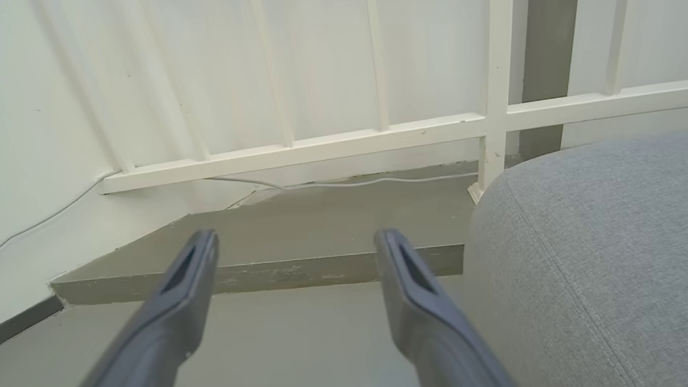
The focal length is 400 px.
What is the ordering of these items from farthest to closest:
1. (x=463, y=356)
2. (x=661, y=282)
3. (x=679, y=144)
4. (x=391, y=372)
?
1. (x=391, y=372)
2. (x=679, y=144)
3. (x=661, y=282)
4. (x=463, y=356)

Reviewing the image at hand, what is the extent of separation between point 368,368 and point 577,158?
42.2 centimetres

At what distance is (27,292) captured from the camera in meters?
0.800

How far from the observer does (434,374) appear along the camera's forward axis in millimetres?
77

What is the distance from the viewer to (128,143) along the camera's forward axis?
87.2 centimetres

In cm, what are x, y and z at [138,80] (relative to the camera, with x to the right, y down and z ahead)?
(-48.0, -26.8, 86.6)

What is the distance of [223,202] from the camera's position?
1.083 m

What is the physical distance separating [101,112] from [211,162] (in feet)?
0.882

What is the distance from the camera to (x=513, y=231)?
0.415 metres

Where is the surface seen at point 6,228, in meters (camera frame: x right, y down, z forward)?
(-0.731, 0.075, 0.740)

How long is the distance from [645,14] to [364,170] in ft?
2.017

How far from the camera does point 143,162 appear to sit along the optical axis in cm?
91.9

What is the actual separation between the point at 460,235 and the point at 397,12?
487 mm

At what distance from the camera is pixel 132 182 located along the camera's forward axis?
0.856 m

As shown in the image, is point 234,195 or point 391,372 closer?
point 391,372

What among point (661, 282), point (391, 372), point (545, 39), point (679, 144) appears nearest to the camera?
point (661, 282)

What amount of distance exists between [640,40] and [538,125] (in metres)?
0.215

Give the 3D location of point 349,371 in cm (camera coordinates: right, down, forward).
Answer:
(1.0, 29.0, 63.6)

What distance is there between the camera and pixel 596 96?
802 millimetres

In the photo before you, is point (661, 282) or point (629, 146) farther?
point (629, 146)

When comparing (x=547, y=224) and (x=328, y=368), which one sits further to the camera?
(x=328, y=368)

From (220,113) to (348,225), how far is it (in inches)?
17.01

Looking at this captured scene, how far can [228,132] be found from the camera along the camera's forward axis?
98.6cm
